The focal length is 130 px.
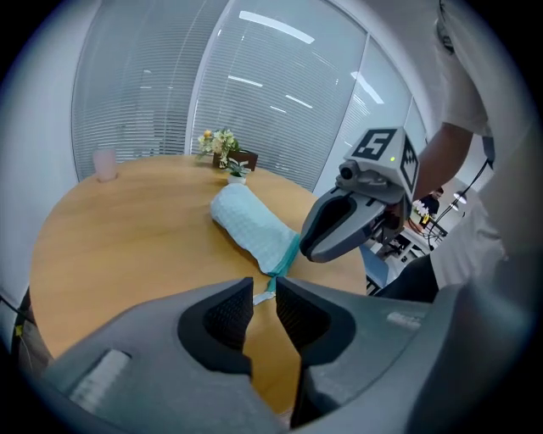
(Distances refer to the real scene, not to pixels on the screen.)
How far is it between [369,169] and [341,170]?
0.038 m

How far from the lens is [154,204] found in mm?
237

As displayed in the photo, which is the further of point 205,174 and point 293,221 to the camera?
point 205,174

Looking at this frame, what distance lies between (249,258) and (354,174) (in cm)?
20.1

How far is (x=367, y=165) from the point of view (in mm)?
126

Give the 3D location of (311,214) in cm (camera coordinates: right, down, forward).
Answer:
(6.0, -0.2, 17.8)

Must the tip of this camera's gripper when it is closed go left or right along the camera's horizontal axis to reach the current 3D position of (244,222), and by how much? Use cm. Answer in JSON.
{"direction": "left", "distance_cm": 5.2}

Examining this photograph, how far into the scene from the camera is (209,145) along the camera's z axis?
471 millimetres

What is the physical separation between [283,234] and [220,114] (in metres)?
0.884

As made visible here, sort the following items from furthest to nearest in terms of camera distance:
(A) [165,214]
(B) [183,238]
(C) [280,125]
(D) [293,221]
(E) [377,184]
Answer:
(C) [280,125], (D) [293,221], (A) [165,214], (B) [183,238], (E) [377,184]

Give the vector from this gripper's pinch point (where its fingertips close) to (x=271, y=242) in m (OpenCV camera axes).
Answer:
(-0.005, -0.006, 0.115)

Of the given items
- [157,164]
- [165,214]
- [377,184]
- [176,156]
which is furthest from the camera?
[176,156]

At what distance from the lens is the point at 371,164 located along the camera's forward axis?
4.74 inches

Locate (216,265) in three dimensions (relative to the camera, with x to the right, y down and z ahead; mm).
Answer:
(-80, 75, 176)

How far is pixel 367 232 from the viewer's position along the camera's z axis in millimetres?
119

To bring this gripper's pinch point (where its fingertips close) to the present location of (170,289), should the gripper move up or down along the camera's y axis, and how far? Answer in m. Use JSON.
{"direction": "down", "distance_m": 0.040}

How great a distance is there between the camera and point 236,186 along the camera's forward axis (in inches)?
9.35

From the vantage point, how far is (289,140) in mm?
913

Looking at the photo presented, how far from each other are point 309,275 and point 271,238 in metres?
0.095

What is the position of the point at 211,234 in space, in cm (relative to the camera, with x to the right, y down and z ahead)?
(-10.9, 3.5, 22.5)

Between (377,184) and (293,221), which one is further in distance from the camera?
(293,221)

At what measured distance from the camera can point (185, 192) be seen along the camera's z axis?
0.315 metres

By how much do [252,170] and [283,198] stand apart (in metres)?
0.338

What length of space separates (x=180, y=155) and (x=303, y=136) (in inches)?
35.48

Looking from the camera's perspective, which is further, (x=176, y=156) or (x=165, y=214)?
(x=176, y=156)

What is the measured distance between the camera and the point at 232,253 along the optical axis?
206mm

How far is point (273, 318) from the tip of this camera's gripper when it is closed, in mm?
82
